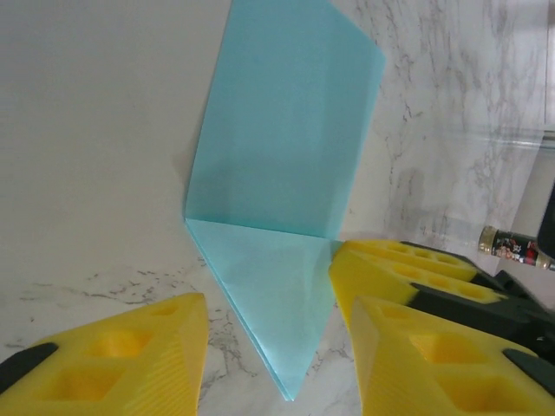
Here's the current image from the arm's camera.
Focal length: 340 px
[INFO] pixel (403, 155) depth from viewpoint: 0.23 m
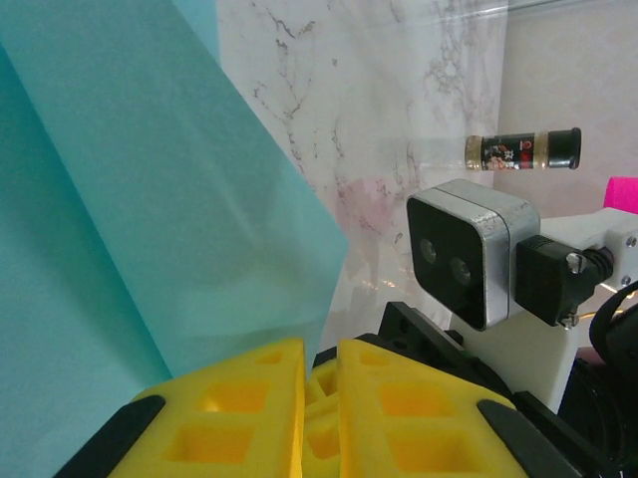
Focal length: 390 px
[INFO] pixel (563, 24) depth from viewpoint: 0.62 m
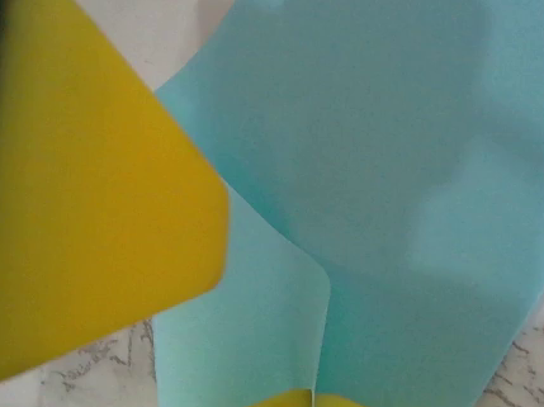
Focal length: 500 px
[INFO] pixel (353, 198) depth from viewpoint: 0.10 m
